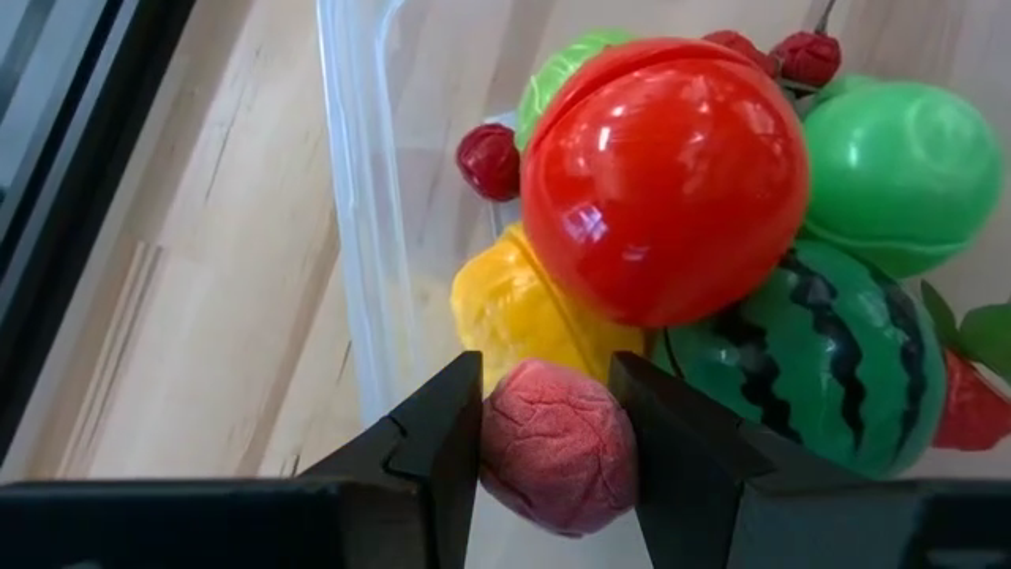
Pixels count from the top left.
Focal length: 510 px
Distance (the green ball at (x=901, y=176), the wrinkled pink fruit at (x=556, y=451)) - 0.100 meters
the red tomato width estimate - 0.054 meters
the striped watermelon ball at (x=806, y=356) camera range - 0.103 meters
